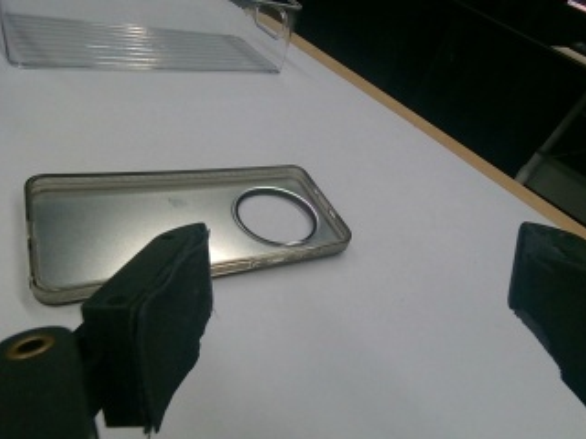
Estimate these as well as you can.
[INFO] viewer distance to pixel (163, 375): 7 centimeters.
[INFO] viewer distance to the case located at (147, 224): 22 centimeters.
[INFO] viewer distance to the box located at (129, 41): 39 centimeters.
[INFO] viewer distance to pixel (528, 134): 149 centimeters.
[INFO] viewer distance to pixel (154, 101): 32 centimeters.
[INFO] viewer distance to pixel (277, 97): 40 centimeters.
